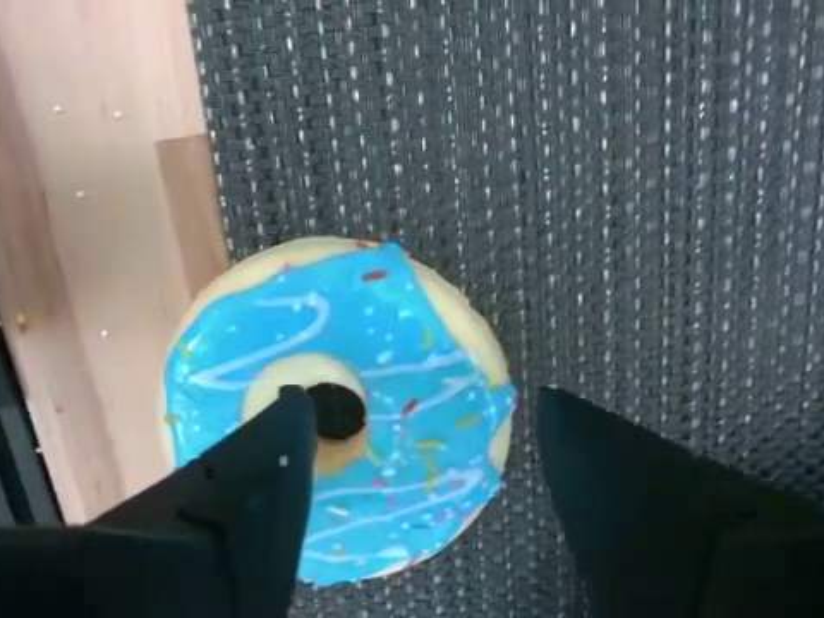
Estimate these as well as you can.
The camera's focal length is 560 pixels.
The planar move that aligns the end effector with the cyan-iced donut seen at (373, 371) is 1cm left and 1cm up.
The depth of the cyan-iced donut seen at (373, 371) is 10cm.
